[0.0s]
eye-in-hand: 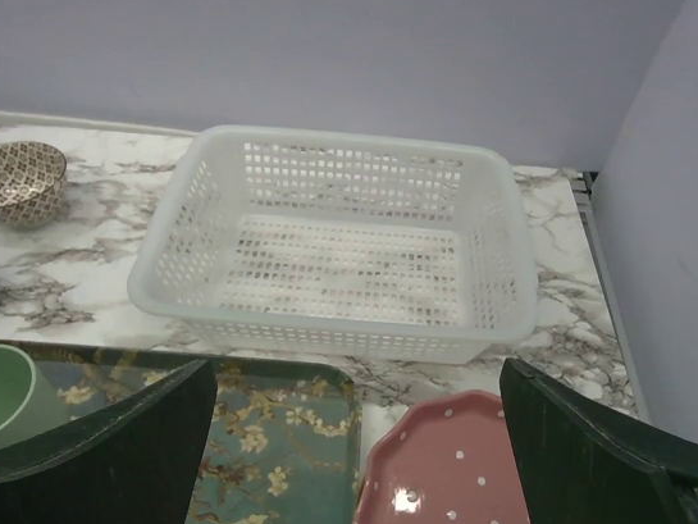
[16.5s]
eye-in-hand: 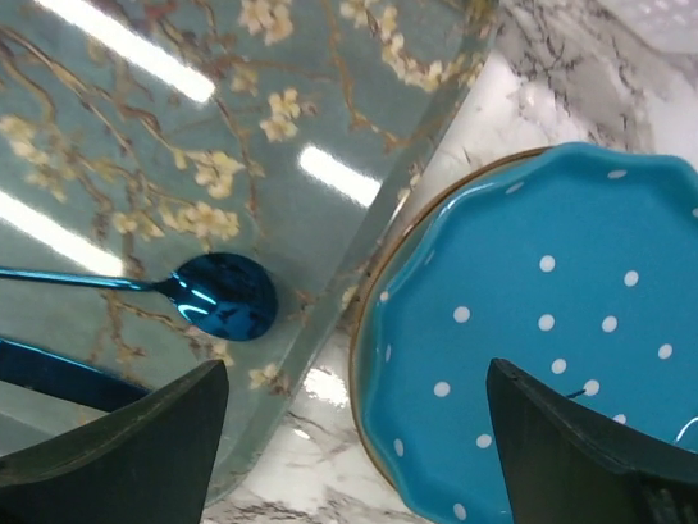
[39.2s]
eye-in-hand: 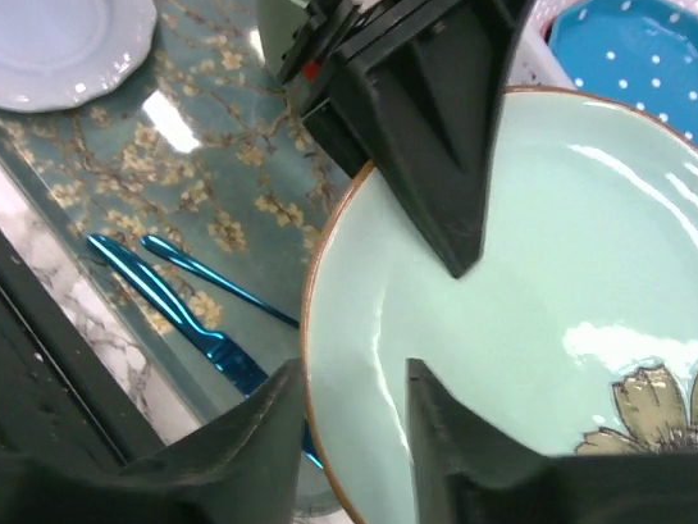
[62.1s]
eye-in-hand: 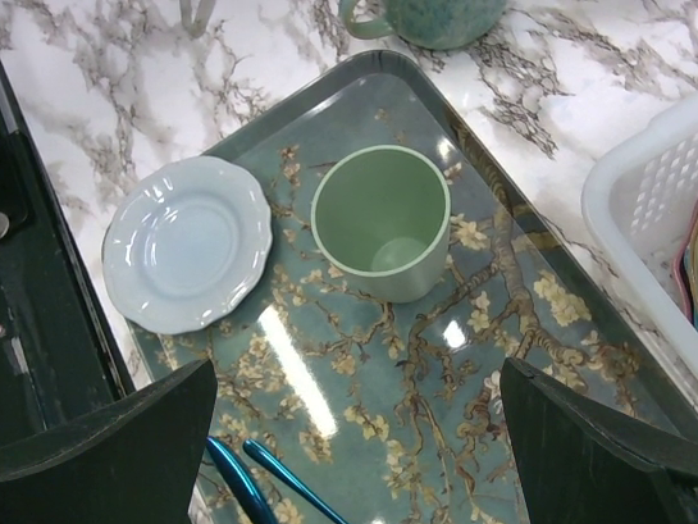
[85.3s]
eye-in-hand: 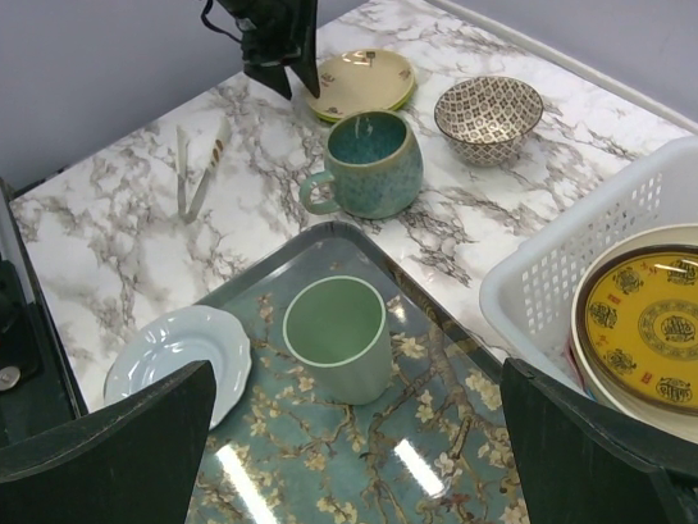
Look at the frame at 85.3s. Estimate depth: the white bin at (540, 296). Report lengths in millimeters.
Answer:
418
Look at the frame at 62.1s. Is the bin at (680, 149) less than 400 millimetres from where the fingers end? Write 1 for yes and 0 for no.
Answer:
1
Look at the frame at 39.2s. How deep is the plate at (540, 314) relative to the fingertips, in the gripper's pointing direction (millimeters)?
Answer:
39
